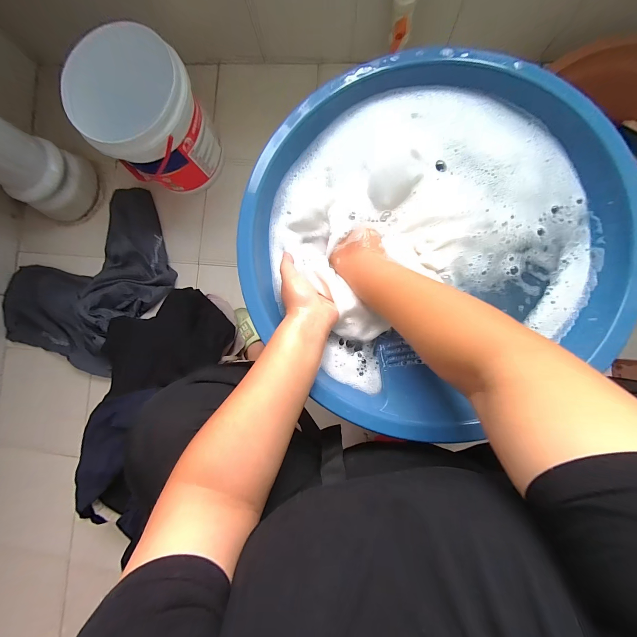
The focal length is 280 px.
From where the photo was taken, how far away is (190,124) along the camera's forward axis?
64.9 cm

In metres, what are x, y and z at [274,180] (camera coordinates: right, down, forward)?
(-0.061, -0.194, 0.393)

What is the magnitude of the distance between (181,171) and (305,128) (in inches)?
20.15

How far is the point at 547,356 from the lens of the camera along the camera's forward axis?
0.211 m

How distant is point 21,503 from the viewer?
37.10 inches

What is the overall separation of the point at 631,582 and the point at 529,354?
0.128m

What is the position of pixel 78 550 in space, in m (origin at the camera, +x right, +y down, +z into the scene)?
(-0.731, 0.706, 0.851)

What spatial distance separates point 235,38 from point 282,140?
2.201 feet

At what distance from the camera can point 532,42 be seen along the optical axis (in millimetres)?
686

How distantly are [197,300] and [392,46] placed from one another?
2.487ft

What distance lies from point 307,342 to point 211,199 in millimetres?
709

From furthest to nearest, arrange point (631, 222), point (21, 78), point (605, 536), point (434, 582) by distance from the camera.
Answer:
point (21, 78) → point (631, 222) → point (434, 582) → point (605, 536)

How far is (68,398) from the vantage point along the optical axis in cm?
105.2

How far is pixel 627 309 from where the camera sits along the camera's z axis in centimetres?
32.4

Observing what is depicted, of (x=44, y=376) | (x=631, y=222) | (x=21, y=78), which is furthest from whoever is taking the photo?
(x=44, y=376)

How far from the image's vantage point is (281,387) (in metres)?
0.293

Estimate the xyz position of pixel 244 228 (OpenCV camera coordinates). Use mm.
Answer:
(-99, -121, 374)

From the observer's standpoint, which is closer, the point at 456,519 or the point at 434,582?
the point at 434,582

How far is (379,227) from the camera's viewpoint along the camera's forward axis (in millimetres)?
400

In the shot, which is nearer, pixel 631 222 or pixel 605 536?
pixel 605 536

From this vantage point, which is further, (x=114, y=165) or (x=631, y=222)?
(x=114, y=165)

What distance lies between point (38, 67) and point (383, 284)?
129.2 centimetres

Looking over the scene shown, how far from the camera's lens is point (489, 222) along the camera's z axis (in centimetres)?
37.5
